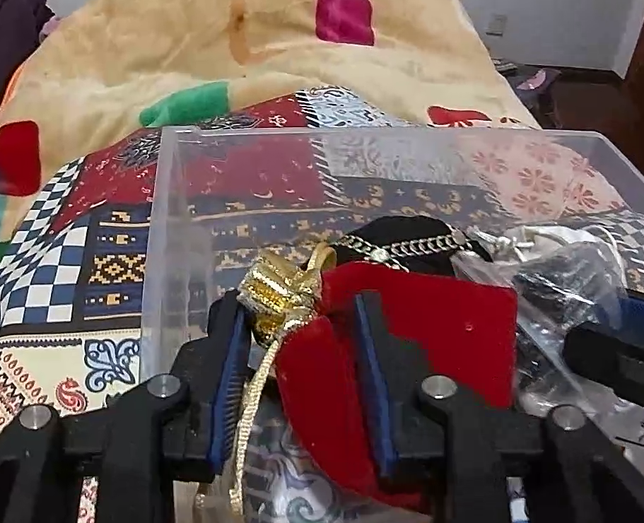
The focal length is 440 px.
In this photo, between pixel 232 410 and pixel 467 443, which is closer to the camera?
pixel 467 443

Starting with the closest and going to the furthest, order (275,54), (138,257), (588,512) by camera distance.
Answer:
(588,512) < (138,257) < (275,54)

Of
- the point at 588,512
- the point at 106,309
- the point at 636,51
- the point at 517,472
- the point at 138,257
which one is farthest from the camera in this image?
the point at 636,51

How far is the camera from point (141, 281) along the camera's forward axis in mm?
215

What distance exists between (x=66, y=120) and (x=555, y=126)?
151.8 cm

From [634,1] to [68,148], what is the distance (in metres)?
2.35

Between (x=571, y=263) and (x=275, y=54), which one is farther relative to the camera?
(x=275, y=54)

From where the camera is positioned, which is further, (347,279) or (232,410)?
(347,279)

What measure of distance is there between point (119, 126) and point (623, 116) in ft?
6.87

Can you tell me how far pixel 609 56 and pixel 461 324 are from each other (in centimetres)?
233.2

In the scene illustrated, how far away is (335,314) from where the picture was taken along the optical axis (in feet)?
0.40

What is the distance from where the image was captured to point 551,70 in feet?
3.97

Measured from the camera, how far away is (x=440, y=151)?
207mm

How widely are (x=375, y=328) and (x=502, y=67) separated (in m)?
1.38

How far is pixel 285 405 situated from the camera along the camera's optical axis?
0.11m

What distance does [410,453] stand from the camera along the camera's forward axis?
0.07 meters

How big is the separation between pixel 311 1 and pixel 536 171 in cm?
42.5

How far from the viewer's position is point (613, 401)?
118 mm

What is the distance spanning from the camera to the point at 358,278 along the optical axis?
133mm

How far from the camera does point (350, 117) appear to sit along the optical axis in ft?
1.19

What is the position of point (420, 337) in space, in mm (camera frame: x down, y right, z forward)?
(23, 29, 127)

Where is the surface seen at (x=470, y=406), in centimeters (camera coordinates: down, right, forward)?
(2.8, 2.8, 7.7)

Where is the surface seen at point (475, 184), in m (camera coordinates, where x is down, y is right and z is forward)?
(-0.040, 0.084, 0.225)
